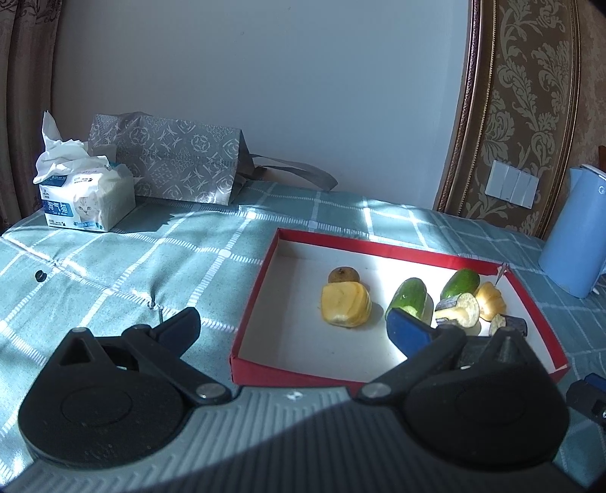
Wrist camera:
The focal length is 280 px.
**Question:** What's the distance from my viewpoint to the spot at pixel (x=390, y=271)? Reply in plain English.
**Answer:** The z-distance from the camera to the spot at pixel (x=390, y=271) is 31.1 centimetres.

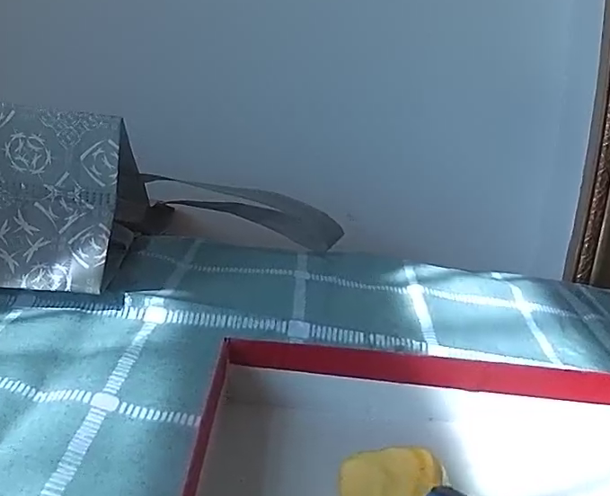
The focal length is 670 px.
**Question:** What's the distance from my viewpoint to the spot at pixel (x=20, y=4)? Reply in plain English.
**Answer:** The z-distance from the camera to the spot at pixel (x=20, y=4) is 65.3 centimetres.

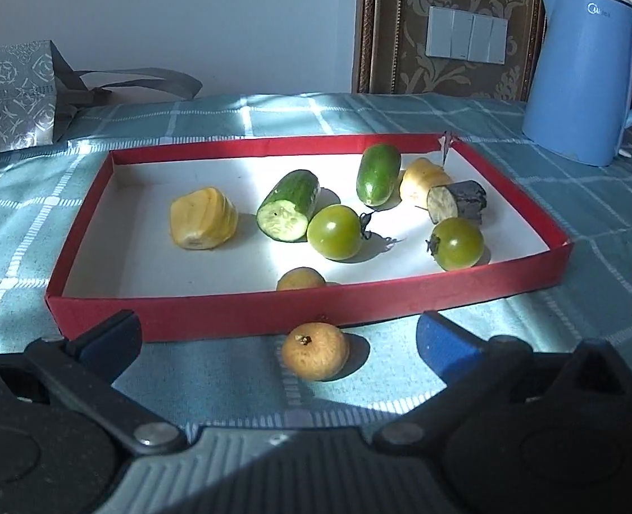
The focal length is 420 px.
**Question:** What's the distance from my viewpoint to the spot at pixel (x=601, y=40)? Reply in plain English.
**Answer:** The z-distance from the camera to the spot at pixel (x=601, y=40) is 37.7 centimetres.

